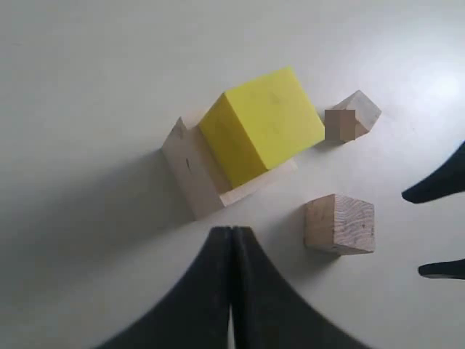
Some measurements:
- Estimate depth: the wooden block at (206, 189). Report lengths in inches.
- About 11.5 in
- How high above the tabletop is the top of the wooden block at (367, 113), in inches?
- About 1.6 in
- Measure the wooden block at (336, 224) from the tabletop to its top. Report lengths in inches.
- About 1.9 in
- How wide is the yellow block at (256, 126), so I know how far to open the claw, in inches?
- About 3.2 in
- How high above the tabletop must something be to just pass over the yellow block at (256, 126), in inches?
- About 5.5 in
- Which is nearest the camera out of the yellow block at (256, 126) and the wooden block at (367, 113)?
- The yellow block
